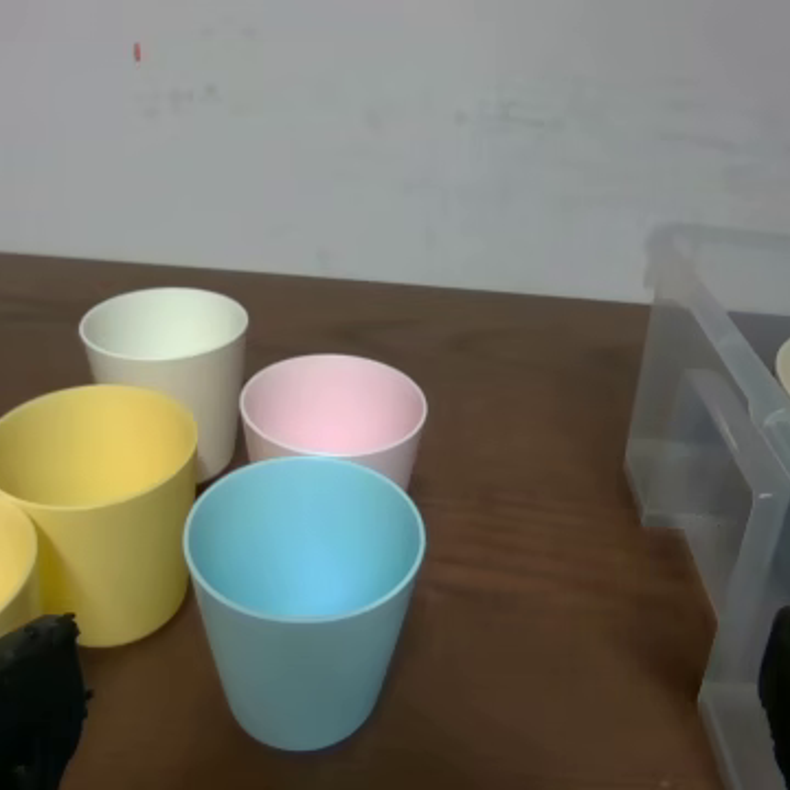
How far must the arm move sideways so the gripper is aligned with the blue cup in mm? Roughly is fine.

left 41 millimetres

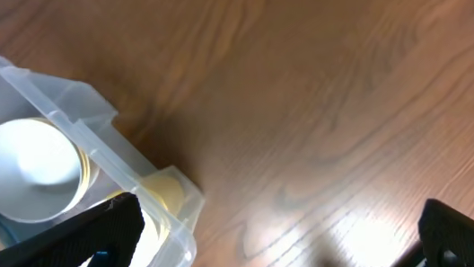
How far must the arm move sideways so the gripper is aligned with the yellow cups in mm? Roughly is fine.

left 315 millimetres

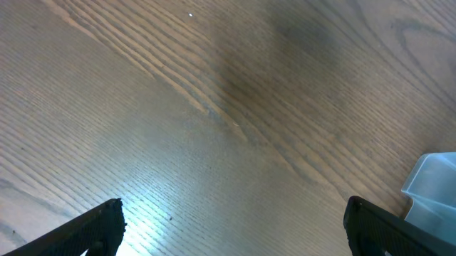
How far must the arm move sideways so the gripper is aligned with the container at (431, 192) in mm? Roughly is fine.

right 266 millimetres

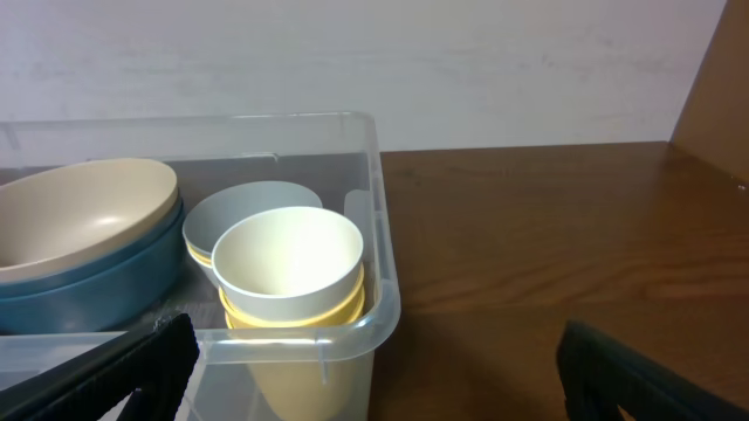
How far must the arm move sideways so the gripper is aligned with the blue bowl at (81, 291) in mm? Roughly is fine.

left 204 millimetres

